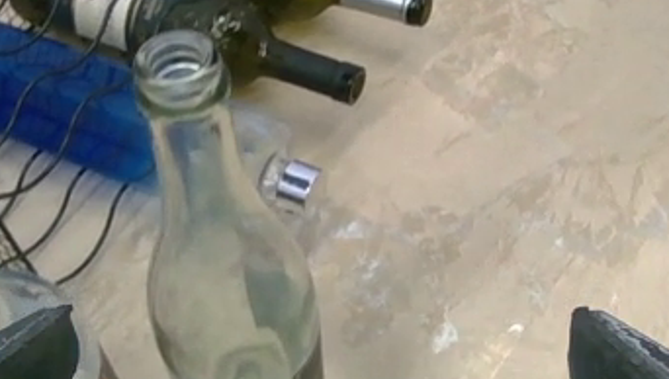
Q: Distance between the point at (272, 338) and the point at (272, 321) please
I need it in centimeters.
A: 1.0
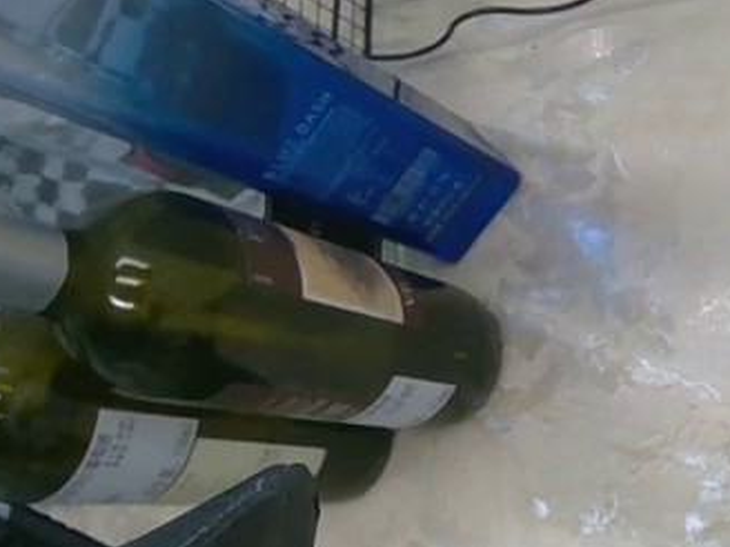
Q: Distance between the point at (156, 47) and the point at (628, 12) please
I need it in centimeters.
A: 24.1
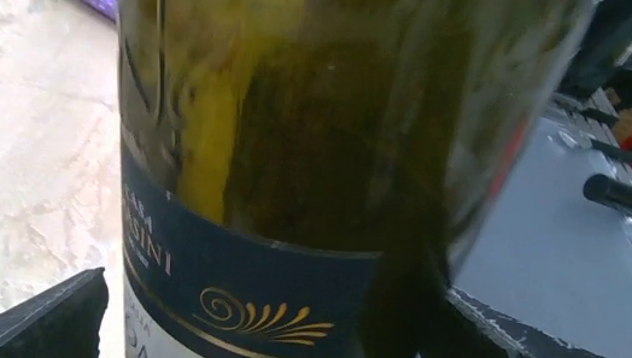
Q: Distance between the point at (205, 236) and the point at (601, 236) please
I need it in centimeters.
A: 67.1
